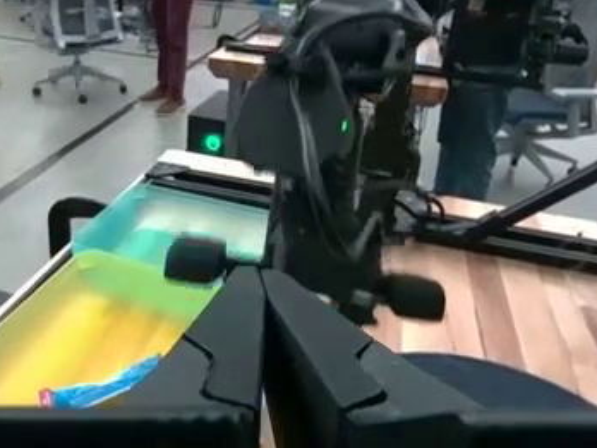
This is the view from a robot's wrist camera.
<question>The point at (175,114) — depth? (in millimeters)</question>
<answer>3506</answer>
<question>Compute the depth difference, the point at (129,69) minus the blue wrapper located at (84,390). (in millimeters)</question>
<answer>3706</answer>
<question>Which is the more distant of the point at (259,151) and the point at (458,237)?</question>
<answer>point at (458,237)</answer>
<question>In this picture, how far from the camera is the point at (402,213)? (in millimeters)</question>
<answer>885</answer>
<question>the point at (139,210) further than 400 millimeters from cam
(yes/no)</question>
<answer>yes</answer>
